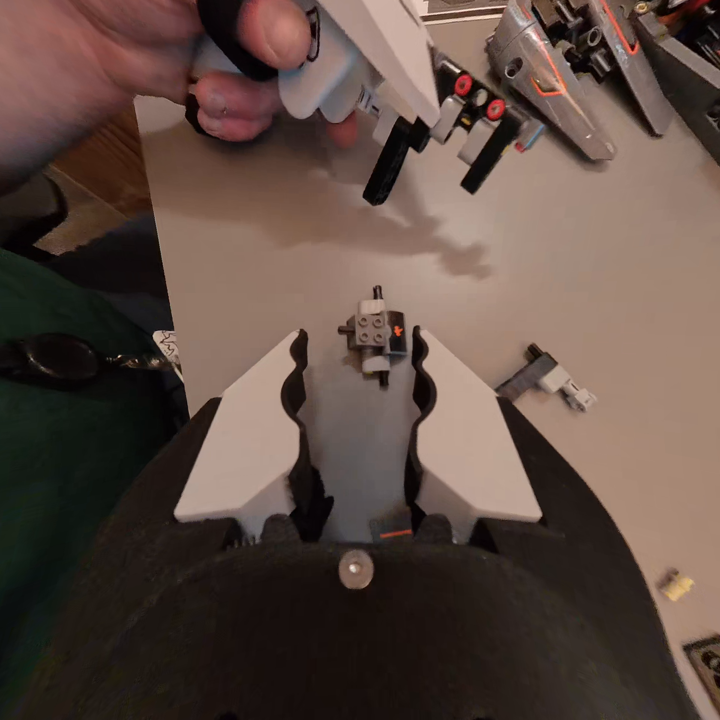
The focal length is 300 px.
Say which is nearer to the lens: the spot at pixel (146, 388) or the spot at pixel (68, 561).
the spot at pixel (68, 561)
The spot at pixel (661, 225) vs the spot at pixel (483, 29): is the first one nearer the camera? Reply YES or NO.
YES
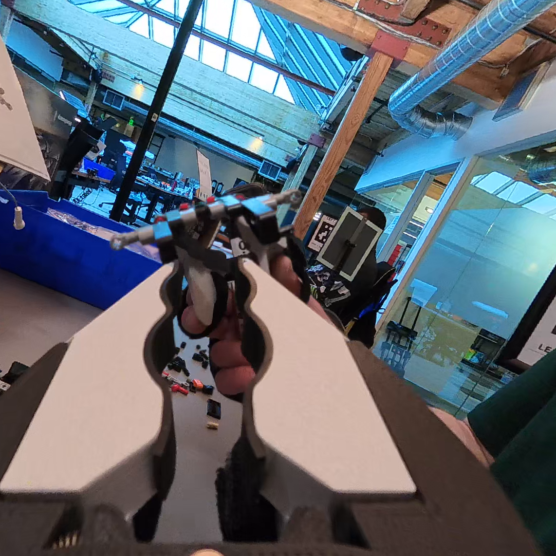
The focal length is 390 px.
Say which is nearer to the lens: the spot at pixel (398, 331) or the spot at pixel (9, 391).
the spot at pixel (9, 391)
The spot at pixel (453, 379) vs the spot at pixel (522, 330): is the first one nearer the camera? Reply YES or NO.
NO
